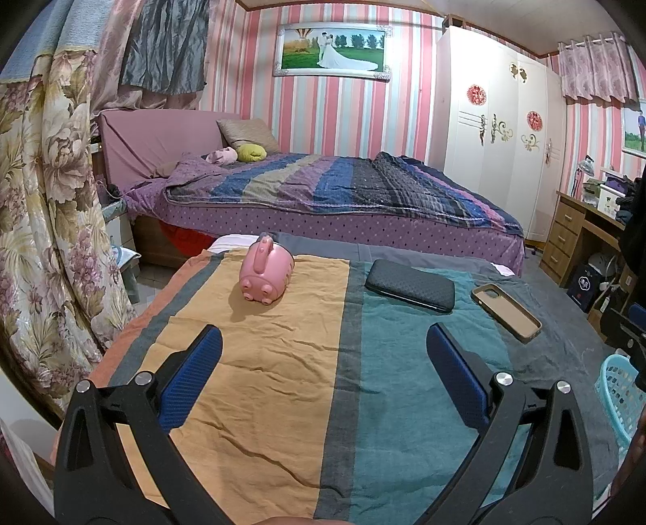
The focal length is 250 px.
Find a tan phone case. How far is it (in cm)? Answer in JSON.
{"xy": [507, 311], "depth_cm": 34.3}
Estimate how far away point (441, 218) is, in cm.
88.8
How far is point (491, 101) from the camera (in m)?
1.606
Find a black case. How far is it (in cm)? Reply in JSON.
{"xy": [410, 285], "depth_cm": 38.9}
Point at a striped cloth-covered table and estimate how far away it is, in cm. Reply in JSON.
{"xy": [263, 384], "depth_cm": 23.1}
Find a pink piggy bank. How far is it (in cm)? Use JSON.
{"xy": [265, 275], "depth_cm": 33.2}
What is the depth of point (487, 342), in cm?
28.8
